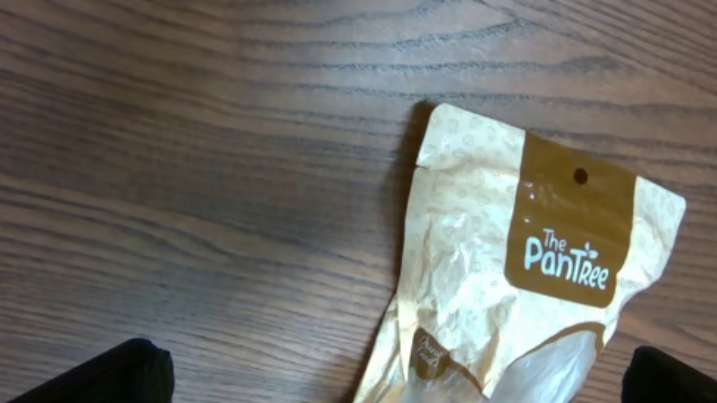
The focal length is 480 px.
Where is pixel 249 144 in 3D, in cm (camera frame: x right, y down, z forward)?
(-4.6, -2.4, 20.6)

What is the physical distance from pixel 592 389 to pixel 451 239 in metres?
0.15

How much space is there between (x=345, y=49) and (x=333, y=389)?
16.4 cm

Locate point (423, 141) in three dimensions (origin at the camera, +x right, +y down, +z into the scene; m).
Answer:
(0.027, -0.024, 0.195)

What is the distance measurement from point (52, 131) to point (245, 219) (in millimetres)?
81

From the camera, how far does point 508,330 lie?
0.648ft

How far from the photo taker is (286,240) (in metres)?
0.22

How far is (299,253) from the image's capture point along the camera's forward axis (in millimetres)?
221

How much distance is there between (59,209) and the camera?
0.669 ft

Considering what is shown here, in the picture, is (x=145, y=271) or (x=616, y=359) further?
(x=616, y=359)

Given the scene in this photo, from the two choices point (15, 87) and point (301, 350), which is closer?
point (15, 87)

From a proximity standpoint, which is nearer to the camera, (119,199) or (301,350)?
(119,199)

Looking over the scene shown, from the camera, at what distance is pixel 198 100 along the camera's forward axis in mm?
199

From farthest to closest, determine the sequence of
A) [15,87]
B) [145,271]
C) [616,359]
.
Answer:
[616,359]
[145,271]
[15,87]

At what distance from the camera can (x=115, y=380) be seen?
85 mm

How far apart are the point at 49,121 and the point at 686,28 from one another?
0.28 meters

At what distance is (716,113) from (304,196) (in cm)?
21.0

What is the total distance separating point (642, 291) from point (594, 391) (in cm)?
6.5

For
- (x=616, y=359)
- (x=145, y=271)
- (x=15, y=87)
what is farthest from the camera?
(x=616, y=359)

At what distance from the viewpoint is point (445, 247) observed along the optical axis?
0.19 m

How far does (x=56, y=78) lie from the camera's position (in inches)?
7.52

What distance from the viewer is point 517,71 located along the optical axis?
0.21 m

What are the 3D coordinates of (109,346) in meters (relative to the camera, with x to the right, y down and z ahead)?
(-0.111, 0.065, 0.222)
